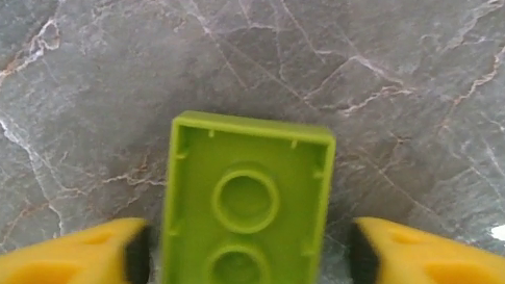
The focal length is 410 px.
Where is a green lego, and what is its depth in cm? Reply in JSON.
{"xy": [248, 190], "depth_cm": 8.4}
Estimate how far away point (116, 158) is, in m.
0.096
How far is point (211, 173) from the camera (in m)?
0.084
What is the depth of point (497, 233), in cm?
9.1
